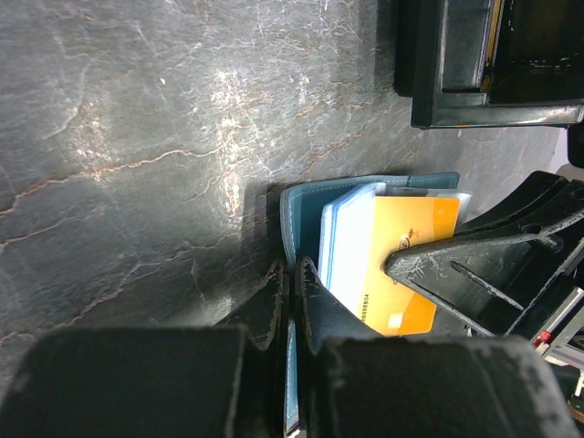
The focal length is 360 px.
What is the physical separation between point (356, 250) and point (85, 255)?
0.117 metres

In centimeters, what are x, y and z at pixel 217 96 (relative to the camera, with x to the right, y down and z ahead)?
(-2.5, -3.8, 11.0)

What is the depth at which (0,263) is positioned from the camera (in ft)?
0.265

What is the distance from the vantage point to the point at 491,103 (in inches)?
5.82

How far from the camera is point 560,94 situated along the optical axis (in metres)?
0.149

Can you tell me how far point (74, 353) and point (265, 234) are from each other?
11.0cm

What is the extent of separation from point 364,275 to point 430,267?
37 mm

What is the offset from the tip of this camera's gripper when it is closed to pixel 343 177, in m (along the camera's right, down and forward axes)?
(0.024, -0.040, 0.021)

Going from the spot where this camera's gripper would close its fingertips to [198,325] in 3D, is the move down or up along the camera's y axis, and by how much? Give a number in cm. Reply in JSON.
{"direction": "down", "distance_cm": 1.8}

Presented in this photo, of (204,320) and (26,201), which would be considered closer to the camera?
(26,201)

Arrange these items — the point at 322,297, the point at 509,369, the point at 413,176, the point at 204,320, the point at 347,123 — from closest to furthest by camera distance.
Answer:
1. the point at 509,369
2. the point at 322,297
3. the point at 204,320
4. the point at 347,123
5. the point at 413,176

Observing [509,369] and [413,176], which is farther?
[413,176]

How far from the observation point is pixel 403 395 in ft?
0.098

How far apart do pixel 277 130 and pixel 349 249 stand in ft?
0.219

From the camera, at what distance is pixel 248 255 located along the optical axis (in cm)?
13.8

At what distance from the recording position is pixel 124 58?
3.48 inches

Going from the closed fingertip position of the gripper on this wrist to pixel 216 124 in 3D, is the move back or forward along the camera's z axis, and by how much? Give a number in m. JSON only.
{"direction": "back", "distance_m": 0.037}

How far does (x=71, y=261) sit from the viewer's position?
0.301ft

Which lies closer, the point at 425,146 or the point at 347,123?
the point at 347,123

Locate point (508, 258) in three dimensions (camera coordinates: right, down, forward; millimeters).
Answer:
(119, 22, 200)

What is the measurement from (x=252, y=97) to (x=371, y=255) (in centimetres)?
10.7

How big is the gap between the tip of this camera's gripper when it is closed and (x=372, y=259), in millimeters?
59

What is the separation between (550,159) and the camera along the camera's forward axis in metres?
0.601

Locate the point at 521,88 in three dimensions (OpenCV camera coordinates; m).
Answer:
(0.095, -0.056, 0.151)

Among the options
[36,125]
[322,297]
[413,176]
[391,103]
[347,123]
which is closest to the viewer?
[36,125]

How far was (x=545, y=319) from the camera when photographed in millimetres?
187

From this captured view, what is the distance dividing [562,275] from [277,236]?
0.160m
